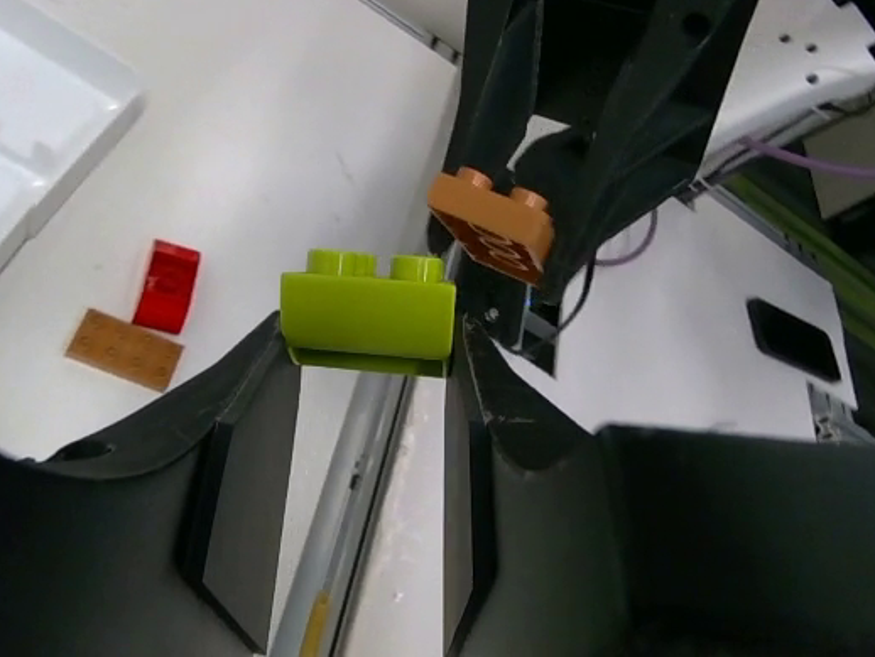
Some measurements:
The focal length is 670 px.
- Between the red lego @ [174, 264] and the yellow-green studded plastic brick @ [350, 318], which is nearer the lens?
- The yellow-green studded plastic brick.
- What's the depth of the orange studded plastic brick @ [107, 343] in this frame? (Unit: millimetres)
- Approx. 405 millimetres.
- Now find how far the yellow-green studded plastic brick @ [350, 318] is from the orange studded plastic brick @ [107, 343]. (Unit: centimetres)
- Approx. 33.1 centimetres.
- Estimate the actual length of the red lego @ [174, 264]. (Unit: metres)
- Approx. 0.057 metres.
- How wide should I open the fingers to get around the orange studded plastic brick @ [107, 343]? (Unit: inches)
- Approx. 1.2 inches.
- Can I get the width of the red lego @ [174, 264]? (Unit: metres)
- Approx. 0.030 metres.
